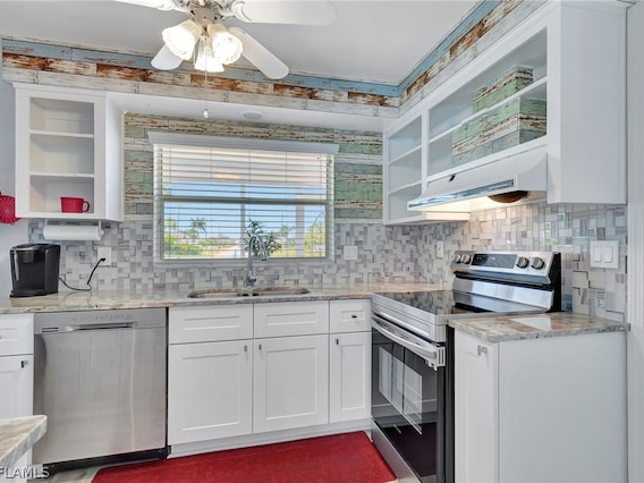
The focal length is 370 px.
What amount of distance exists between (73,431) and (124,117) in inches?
79.4

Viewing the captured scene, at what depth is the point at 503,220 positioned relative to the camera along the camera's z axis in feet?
7.11

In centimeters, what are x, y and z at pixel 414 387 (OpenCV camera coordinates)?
(46, 72, 181)

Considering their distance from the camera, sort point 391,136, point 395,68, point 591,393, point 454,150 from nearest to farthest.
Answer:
point 591,393, point 454,150, point 395,68, point 391,136

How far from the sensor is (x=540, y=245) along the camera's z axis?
1.89 meters

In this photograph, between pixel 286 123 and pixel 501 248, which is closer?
pixel 501 248

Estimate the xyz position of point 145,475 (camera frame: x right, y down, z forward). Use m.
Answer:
(-0.96, 1.28, 2.05)

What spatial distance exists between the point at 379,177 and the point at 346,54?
1.08 metres

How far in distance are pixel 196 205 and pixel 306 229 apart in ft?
2.81

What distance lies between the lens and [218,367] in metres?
2.20

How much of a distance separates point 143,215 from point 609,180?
108 inches

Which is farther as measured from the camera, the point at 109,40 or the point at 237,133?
the point at 237,133

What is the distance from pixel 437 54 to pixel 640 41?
3.45ft

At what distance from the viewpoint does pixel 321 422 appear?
235 centimetres

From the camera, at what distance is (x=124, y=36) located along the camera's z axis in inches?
85.8

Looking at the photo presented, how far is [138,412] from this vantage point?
2.10 metres

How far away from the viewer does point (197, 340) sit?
7.15ft

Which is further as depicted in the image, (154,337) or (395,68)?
(395,68)

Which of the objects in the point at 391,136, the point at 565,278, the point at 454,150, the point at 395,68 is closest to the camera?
the point at 565,278

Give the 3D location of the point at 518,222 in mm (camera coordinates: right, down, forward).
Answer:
(1108, -105, 2047)

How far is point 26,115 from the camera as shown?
225 cm

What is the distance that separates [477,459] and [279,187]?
2.20m

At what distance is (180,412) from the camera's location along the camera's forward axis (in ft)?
7.08
